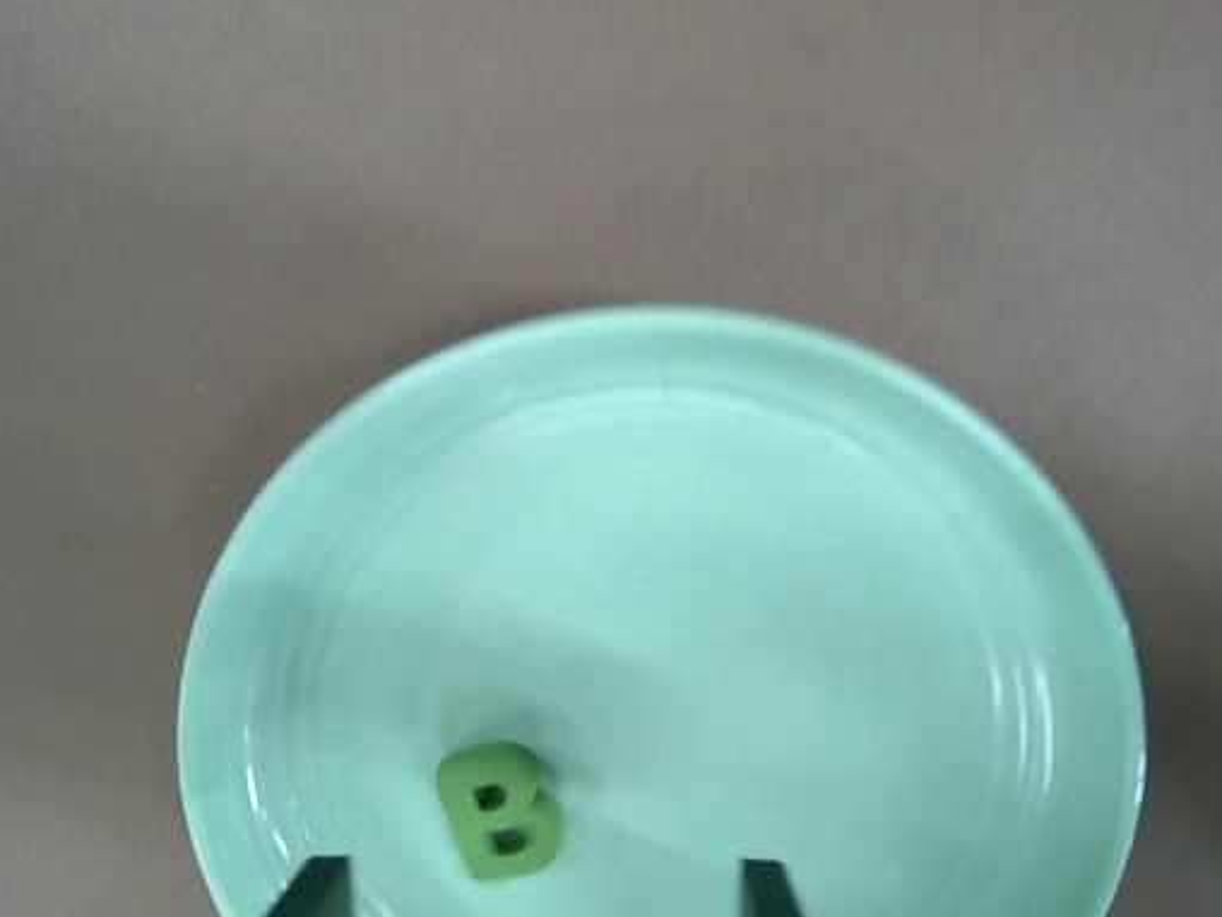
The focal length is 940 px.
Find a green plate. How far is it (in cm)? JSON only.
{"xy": [703, 557], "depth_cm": 19.8}
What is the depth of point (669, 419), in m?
0.188
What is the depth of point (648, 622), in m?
0.203
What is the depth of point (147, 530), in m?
0.209
